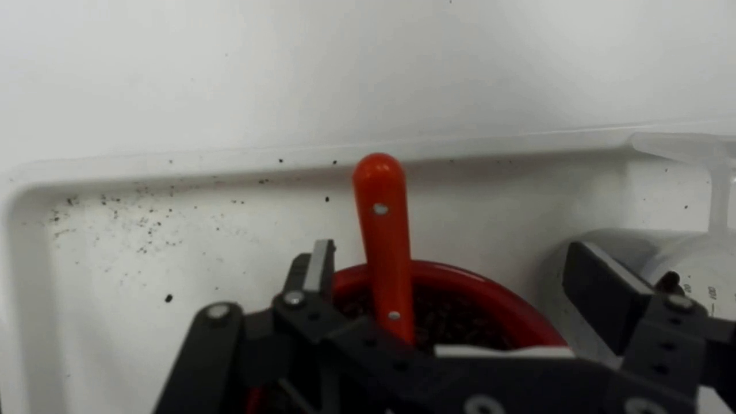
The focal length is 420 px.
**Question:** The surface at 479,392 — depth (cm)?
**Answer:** roughly 7.7 cm

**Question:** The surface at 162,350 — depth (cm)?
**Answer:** roughly 22.5 cm

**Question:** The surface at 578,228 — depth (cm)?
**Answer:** roughly 22.4 cm

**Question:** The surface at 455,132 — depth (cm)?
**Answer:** roughly 22.4 cm

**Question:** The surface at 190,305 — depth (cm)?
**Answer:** roughly 22.4 cm

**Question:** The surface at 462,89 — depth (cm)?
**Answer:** roughly 22.3 cm

